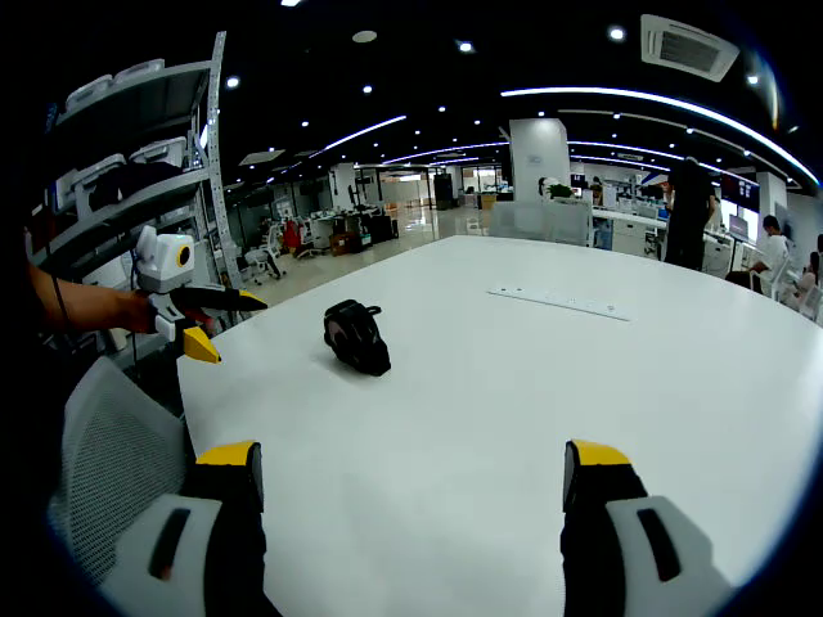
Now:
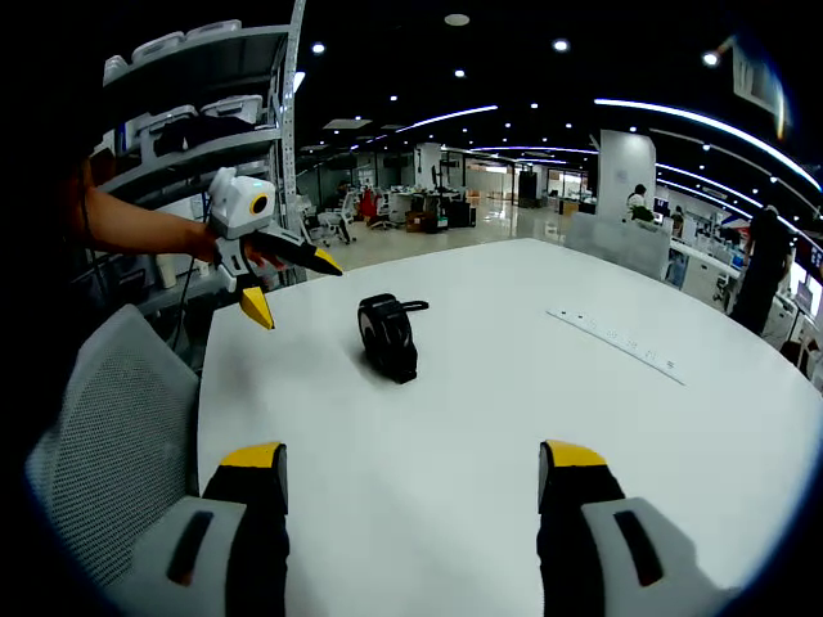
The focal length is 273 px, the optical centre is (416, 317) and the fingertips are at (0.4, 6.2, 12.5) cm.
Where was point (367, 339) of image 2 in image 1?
[337, 345]
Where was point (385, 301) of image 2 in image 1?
[349, 305]
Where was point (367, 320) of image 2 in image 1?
[336, 326]
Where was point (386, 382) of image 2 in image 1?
[362, 378]
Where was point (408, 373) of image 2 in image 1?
[383, 365]
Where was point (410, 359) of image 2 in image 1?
[382, 352]
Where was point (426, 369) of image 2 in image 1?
[397, 360]
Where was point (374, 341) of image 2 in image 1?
[346, 343]
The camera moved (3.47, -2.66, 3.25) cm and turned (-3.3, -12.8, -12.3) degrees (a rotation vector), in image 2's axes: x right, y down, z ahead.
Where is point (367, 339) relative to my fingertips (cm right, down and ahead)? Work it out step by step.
Same point in image 1: (337, 345)
Lens distortion: small
Without the rotation = (337, 345) rotated by (3.3, 12.8, 12.3) degrees = (397, 318)
Shift in x = 397 - 367 = 30 px
Pixels from centre = 397 - 416 = -19 px
Depth = (focal length * move right - pixels from centre * move ahead) / shift = (273 * 3.47 - (-19) * 3.25) / 30 = (947.31 - (-61.75)) / 30 = 1009.06 / 30 = 33.6 cm
Right of the camera: about -6.2 cm
Down from the camera: about 2.8 cm
From the fingertips = (right, down, depth) - fingertips = (-6.2, 2.8, 33.6) - (0.4, 6.2, 12.5) = (-6.6, -3.4, 21.1) cm
If I closed now, would that point be between the fingertips? no
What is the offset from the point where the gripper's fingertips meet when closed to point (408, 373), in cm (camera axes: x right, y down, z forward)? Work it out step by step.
Same point in image 1: (383, 365)
Lens distortion: small
Without the rotation = (383, 365) rotated by (3.3, 12.8, 12.3) degrees = (436, 347)
Shift in x = 436 - 408 = 28 px
Pixels from centre = 436 - 416 = 20 px
Depth = (focal length * move right - pixels from centre * move ahead) / shift = (273 * 3.47 - 20 * 3.25) / 28 = (947.31 - 65) / 28 = 882.31 / 28 = 31.5 cm
Right of the camera = (x - centre x) * depth / focal length = (408 - 416) * 31.5 / 273 = -0.9 cm
Down from the camera = (y - centre y) * depth / focal length = (373 - 317) * 31.5 / 273 = 6.5 cm
From the fingertips = (right, down, depth) - fingertips = (-0.9, 6.5, 31.5) - (0.4, 6.2, 12.5) = (-1.3, 0.3, 19.0) cm
If I closed now, would that point be between the fingertips? no
